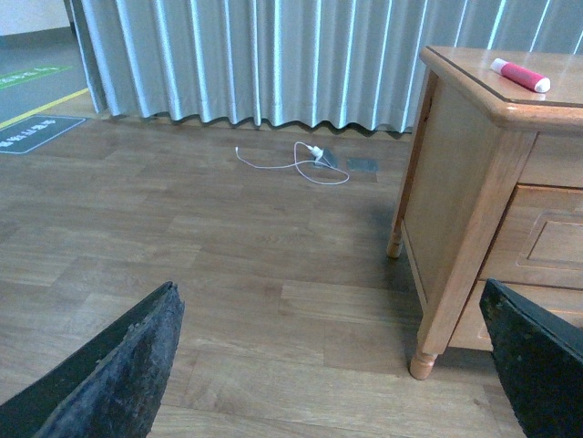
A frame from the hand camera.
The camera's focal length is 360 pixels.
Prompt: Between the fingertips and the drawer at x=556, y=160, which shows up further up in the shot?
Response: The drawer at x=556, y=160.

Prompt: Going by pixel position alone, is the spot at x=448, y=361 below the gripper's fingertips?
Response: Yes.

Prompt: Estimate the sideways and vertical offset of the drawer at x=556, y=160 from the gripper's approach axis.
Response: 29.2 cm to the right, then 7.5 cm down.

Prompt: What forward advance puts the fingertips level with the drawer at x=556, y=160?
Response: 31.2 cm.

